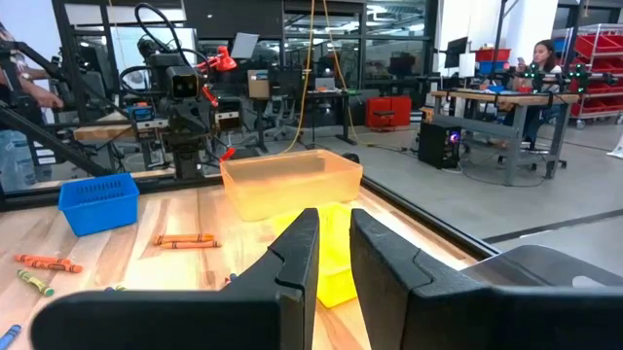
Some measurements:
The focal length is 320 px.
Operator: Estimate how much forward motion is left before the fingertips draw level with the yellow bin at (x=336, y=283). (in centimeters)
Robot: Around 17.6cm to go.
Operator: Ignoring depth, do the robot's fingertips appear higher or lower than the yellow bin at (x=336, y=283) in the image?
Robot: In the image, the robot's fingertips appear higher than the yellow bin at (x=336, y=283).
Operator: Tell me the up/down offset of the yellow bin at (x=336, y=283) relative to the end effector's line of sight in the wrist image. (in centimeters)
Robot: A correction of 16.9cm down.
